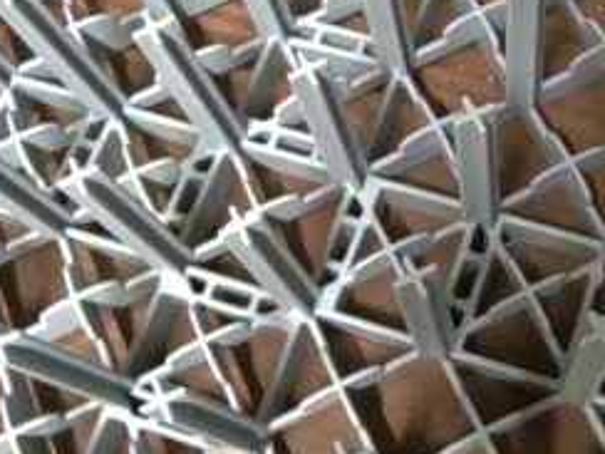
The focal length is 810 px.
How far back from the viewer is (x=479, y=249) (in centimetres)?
31.5

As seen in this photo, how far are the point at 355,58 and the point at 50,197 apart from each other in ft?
0.445

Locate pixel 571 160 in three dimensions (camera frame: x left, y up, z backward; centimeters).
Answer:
(-10.6, 2.7, -31.1)

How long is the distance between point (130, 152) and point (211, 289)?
7.5 centimetres

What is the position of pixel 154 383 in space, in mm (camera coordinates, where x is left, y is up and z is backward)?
(54, -59, -310)

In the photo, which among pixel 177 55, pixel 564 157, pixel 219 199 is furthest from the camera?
pixel 219 199

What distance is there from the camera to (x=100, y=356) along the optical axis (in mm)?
327

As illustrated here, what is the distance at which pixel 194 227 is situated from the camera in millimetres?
341

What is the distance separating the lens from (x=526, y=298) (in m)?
0.295

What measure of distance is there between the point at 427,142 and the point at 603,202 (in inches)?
3.00

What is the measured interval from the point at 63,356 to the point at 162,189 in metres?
0.105

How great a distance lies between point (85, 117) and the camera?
37.4 cm

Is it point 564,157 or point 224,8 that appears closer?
point 564,157

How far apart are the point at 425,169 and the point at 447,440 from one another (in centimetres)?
11.3

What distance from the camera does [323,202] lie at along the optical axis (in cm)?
34.0

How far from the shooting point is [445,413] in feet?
0.967

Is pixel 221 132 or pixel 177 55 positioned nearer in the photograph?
pixel 177 55

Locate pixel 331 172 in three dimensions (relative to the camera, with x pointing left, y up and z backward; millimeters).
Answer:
(-12, 21, -318)

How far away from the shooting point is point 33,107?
38.6cm

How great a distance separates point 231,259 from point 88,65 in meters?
0.092

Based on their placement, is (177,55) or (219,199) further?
(219,199)

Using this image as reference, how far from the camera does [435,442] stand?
29.2 centimetres

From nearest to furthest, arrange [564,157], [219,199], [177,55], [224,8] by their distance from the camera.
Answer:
[177,55]
[564,157]
[219,199]
[224,8]
